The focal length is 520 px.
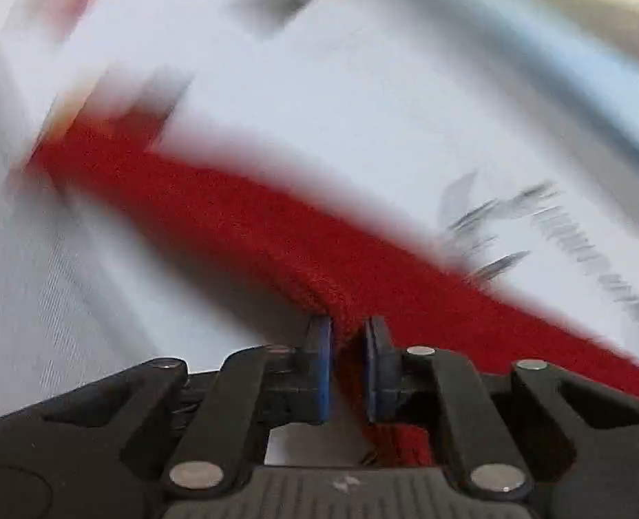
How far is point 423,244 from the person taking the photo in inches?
11.09

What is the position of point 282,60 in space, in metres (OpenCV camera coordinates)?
(-0.026, -0.134, 0.332)

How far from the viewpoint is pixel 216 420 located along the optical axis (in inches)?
3.20

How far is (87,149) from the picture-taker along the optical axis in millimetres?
220

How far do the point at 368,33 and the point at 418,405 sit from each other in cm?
34.9

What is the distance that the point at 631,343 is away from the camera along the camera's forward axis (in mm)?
286

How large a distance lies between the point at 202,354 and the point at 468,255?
15.9 cm

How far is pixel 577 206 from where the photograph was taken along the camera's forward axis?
0.343m

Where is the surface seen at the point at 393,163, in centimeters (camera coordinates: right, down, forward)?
(4.5, -5.8, 30.9)

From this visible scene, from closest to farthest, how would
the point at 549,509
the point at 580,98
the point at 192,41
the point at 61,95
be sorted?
1. the point at 549,509
2. the point at 61,95
3. the point at 192,41
4. the point at 580,98

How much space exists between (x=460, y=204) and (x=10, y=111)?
273 mm

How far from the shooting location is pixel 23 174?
0.230 metres

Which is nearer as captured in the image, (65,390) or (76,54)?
(65,390)

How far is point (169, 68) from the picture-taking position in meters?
0.297

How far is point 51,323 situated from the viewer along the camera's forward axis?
0.655 ft

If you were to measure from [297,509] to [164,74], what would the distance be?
29.0 cm

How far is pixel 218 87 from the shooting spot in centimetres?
30.0

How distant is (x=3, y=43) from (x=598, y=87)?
1.656ft

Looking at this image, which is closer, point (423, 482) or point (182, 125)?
point (423, 482)

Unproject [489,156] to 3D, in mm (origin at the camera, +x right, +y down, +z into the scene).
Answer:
(118, -70, 341)

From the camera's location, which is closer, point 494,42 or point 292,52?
point 292,52

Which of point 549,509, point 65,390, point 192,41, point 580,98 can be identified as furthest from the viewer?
point 580,98
